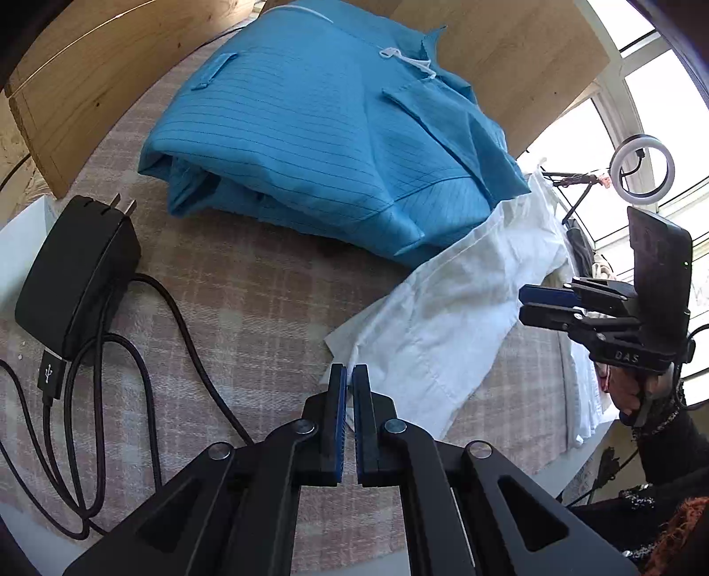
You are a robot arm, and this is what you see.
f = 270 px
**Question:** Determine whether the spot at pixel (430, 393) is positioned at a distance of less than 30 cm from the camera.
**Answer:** Yes.

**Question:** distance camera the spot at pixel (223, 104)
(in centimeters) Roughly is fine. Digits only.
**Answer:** 9

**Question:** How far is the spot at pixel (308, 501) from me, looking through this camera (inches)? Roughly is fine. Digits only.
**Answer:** 5

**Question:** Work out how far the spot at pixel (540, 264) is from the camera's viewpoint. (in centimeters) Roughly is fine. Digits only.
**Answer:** 28

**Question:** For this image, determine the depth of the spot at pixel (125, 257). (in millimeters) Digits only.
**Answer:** 97

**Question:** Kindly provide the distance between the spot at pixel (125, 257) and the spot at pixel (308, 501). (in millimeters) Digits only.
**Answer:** 156

